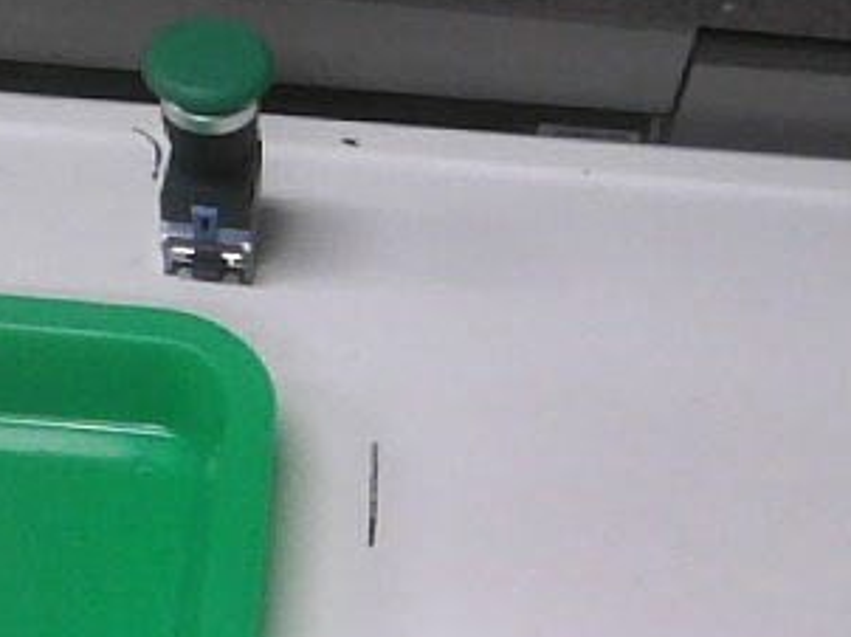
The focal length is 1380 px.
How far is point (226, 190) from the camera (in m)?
0.427
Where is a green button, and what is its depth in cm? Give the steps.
Pixel: (204, 66)
Edges: (142, 66), (271, 66)
Apparent span = 271 - 142 = 129 px
True span ≈ 3.7 cm
Distance from the camera = focal length × true span / apparent span = 1380 × 3.7 / 129 = 39.6 cm
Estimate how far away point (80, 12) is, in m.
0.482
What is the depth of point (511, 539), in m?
0.408
